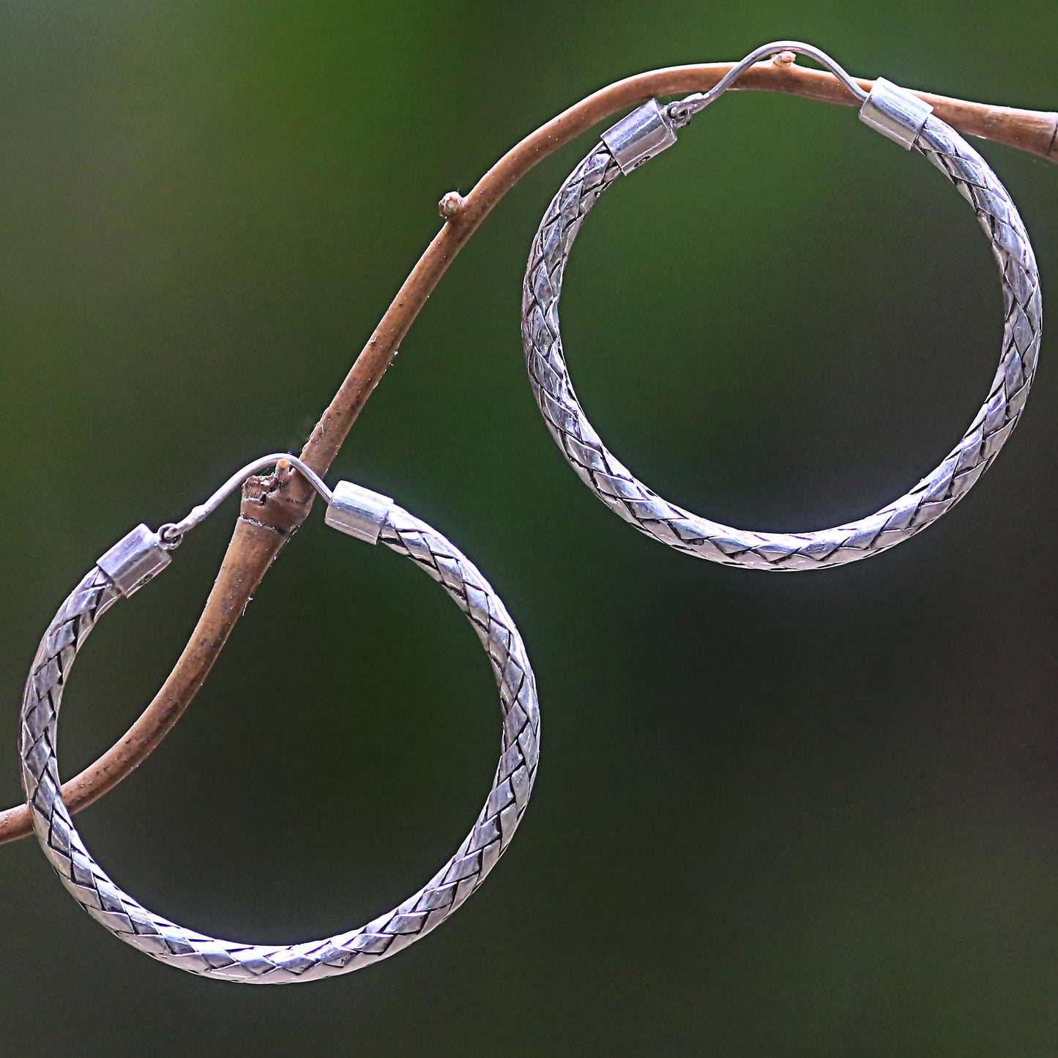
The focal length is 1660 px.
The real-world width of the braided silver hoop near (767, 545) is close to four centimetres.
From the viewpoint of this photo, the braided silver hoop near (767, 545) is thirteen centimetres away.
